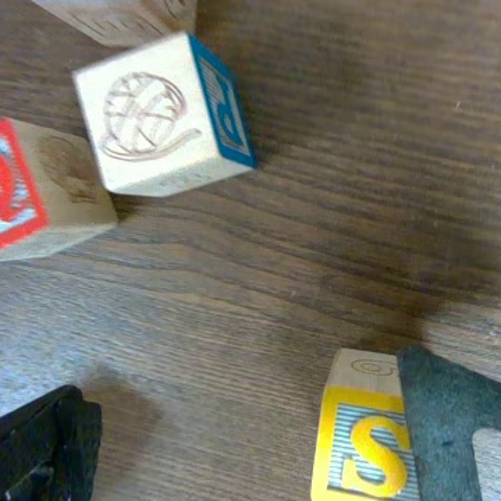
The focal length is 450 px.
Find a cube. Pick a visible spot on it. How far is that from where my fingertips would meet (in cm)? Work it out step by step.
Where the fingertips would meet: pixel (312, 414), depth ≈ 9.5 cm
Cube: pixel (157, 95), depth ≈ 10.6 cm
Ahead = object depth - fingertip depth = 10.6 - 9.5 = 1.1 cm
Right of the fingertips ≈ -3.6 cm
Down from the fingertips ≈ -7.1 cm
Straight-line distance = √(ahead² + right² + down²) = √(1.1² + (-3.6)² + (-7.1)²) = 8.0 cm
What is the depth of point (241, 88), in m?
0.14
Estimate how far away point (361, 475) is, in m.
0.11
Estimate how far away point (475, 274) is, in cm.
12.9
